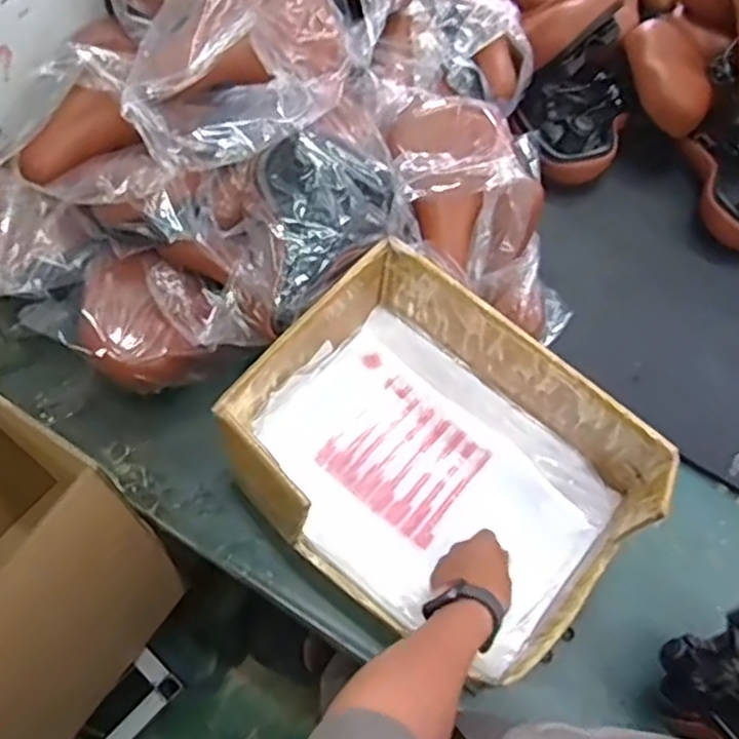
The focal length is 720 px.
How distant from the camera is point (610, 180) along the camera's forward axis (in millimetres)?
1115

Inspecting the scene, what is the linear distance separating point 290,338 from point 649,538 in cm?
53.2

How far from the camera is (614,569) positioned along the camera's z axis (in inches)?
36.07

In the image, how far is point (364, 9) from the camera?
870mm

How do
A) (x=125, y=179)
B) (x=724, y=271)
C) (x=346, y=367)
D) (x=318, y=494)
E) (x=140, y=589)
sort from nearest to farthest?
(x=125, y=179) < (x=318, y=494) < (x=346, y=367) < (x=724, y=271) < (x=140, y=589)

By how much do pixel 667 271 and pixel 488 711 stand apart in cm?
68.0

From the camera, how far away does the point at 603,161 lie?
3.546 feet

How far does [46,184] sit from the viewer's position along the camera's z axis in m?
0.84

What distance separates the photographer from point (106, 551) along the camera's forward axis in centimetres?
129.6

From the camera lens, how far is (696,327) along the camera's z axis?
104.1cm

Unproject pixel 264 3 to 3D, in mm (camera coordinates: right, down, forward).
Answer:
(-116, -402, 792)

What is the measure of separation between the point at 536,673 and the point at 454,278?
18.23 inches

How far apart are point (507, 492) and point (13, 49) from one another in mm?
790

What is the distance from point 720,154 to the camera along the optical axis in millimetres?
1101

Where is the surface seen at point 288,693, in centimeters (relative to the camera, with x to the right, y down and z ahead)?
(-16.1, 64.7, 143.9)

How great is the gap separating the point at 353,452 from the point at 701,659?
448 millimetres

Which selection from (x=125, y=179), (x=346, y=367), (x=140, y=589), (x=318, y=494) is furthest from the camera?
(x=140, y=589)

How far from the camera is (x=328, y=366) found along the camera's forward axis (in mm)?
954

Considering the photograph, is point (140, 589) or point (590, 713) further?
point (140, 589)

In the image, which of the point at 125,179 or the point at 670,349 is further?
the point at 670,349

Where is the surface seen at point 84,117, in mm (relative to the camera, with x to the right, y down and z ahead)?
(-330, -292, 833)

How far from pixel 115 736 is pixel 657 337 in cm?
100.3

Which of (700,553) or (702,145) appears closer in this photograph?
(700,553)
